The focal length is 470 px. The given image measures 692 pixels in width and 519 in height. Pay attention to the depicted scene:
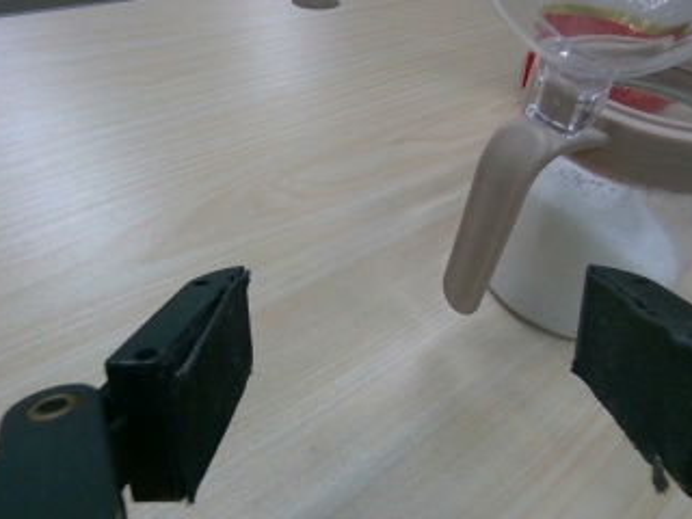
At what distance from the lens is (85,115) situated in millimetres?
297

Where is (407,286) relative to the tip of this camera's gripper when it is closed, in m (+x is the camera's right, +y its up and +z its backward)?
(0.010, -0.004, -0.091)

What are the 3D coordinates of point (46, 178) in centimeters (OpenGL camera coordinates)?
(-15.3, 4.2, -25.0)

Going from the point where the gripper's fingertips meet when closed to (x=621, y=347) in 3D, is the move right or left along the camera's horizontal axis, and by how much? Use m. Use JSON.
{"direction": "right", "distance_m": 0.033}

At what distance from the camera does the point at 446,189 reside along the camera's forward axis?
254 mm

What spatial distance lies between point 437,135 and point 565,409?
0.189m

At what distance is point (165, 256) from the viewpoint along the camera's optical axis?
21.3 cm

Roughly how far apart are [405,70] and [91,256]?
266 mm

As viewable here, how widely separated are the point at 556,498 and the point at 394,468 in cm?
5.1

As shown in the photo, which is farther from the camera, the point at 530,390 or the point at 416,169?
the point at 416,169

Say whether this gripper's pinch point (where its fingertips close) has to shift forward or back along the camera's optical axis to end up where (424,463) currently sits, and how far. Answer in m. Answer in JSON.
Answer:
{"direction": "forward", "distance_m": 0.037}

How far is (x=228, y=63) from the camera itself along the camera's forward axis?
360 millimetres

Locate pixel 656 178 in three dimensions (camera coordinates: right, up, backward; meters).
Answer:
(0.088, 0.023, -0.126)

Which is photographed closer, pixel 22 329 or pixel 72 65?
pixel 22 329

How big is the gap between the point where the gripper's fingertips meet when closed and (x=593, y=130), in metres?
0.069

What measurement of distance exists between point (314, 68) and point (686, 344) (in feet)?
1.119

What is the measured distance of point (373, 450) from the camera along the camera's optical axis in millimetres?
152

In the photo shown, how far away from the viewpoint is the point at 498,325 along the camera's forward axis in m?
0.189

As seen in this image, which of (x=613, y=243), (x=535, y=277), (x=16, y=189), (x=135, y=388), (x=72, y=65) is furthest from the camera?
(x=72, y=65)

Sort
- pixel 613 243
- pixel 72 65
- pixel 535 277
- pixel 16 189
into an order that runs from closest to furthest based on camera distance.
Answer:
pixel 613 243
pixel 535 277
pixel 16 189
pixel 72 65

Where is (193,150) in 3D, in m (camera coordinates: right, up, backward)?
(-0.086, 0.062, -0.273)

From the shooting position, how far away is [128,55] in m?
0.364

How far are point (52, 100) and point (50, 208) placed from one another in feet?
0.380

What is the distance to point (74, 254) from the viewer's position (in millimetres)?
212

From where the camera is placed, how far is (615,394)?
85mm

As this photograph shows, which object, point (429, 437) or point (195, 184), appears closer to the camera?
point (429, 437)

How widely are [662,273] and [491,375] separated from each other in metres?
0.072
